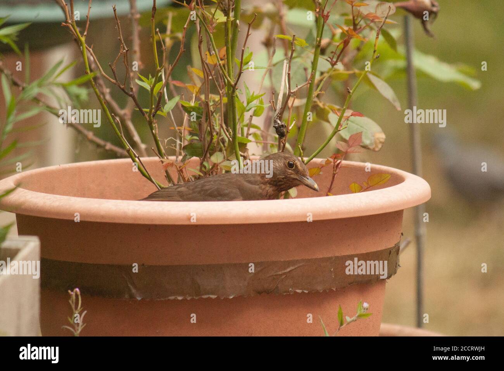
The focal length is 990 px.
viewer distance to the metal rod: 48.1 in
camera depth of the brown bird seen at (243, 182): 36.1 in
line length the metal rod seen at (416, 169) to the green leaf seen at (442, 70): 6.4 in
